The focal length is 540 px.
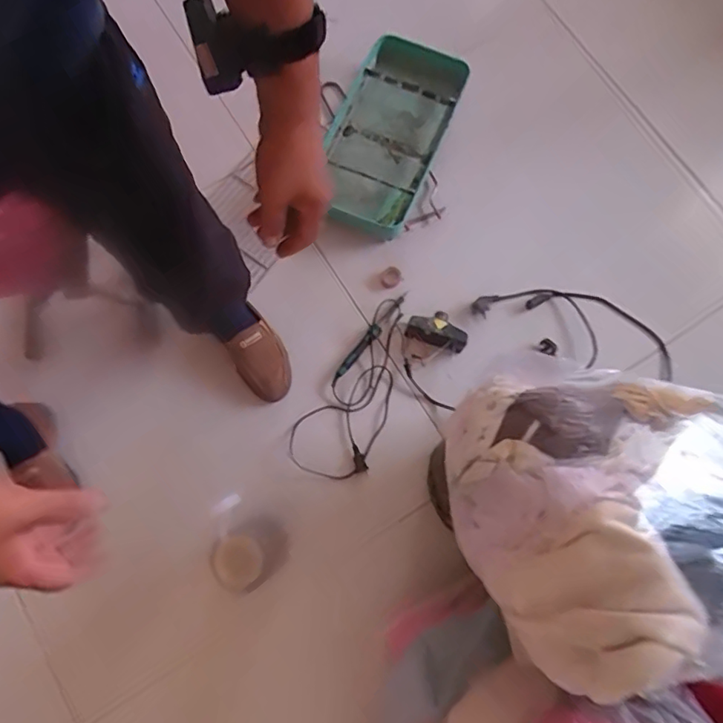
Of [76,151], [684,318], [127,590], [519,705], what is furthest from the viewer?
[684,318]

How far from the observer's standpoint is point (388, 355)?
3.460ft

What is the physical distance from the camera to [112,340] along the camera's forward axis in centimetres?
101.6

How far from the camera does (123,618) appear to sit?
1044 millimetres

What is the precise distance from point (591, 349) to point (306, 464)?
0.60 meters

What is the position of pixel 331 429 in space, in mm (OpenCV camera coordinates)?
(-57, 129, 1019)

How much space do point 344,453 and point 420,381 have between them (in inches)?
7.90

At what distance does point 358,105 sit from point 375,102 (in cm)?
5.5

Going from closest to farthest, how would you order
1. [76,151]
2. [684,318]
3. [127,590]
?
[76,151], [127,590], [684,318]

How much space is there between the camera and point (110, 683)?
3.209ft

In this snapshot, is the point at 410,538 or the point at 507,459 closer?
the point at 507,459

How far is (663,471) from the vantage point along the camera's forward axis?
59.6cm

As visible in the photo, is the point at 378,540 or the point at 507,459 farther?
the point at 378,540

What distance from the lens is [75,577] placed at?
1.364 ft

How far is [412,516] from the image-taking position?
3.227 ft

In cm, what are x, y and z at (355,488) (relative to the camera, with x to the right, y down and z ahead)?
(-1.2, 23.5, 99.3)

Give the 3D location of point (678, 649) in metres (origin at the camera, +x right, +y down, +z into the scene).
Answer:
(0.288, 0.261, 0.489)

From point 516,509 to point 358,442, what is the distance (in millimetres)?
440

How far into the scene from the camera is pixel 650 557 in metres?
0.52

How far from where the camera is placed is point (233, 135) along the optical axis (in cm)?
114.8

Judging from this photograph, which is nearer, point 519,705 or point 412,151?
point 519,705

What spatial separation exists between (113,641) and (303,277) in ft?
2.58

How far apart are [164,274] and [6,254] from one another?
26.5 cm
